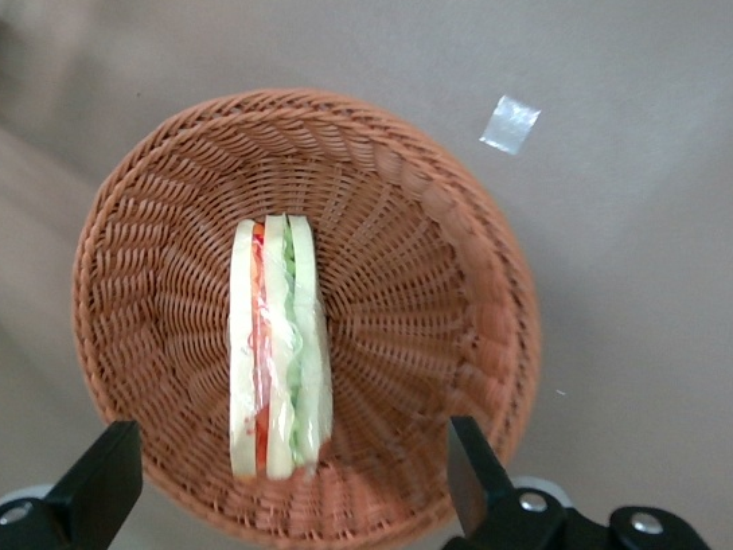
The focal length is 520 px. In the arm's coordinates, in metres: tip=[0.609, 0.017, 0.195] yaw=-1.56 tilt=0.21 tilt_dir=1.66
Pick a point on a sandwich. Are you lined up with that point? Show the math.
Sandwich: pixel (277, 340)
Spot straight below the gripper: (369, 263)
Offset right in the picture ≈ -0.039 m
Offset up in the picture ≈ -0.026 m
Picture right, in the arm's axes = (cos(yaw), sin(yaw)) = (cos(-1.56), sin(-1.56)) = (0.011, -1.000)
Picture up, in the arm's axes = (-sin(yaw), cos(yaw)) = (1.000, 0.011)
Move = offset right * picture right + offset up * picture up = -0.039 * (0.011, -1.000) + (-0.026) * (1.000, 0.011) = (-0.026, 0.039) m
Target = tip + move = (0.609, 0.017) + (-0.026, 0.039) = (0.583, 0.056) m
Distance to move = sqrt((-0.026)^2 + 0.039^2) = 0.047 m
Lined up (within 0.02 m)? 0.047 >= 0.02, so no
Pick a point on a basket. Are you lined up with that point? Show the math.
Basket: pixel (433, 281)
Spot straight below the gripper: (369, 263)
Offset right in the picture ≈ 0.041 m
Offset up in the picture ≈ -0.010 m
Picture right, in the arm's axes = (cos(yaw), sin(yaw)) = (cos(-1.56), sin(-1.56)) = (0.011, -1.000)
Picture up, in the arm's axes = (-sin(yaw), cos(yaw)) = (1.000, 0.011)
Move = offset right * picture right + offset up * picture up = 0.041 * (0.011, -1.000) + (-0.010) * (1.000, 0.011) = (-0.010, -0.041) m
Target = tip + move = (0.609, 0.017) + (-0.010, -0.041) = (0.599, -0.024) m
Distance to move = sqrt((-0.010)^2 + (-0.041)^2) = 0.042 m
Lined up (within 0.02 m)? 0.042 >= 0.02, so no
